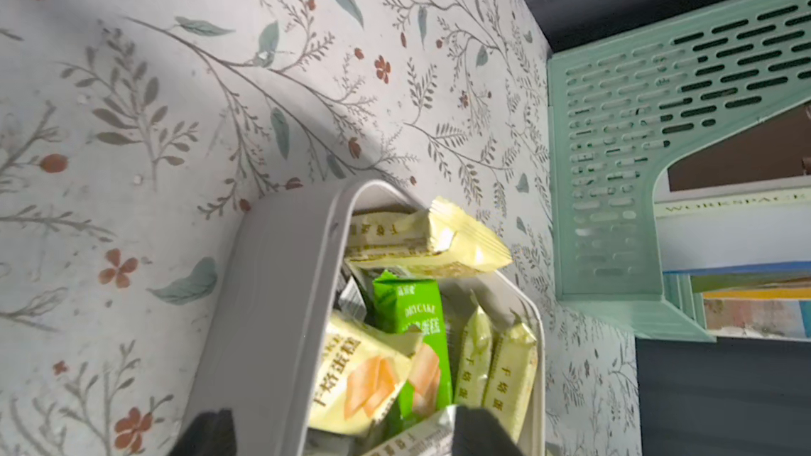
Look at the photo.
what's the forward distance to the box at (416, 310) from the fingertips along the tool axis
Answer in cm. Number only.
12.3
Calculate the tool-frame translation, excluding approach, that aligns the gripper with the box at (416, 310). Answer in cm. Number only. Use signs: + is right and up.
[+4.1, -8.4]
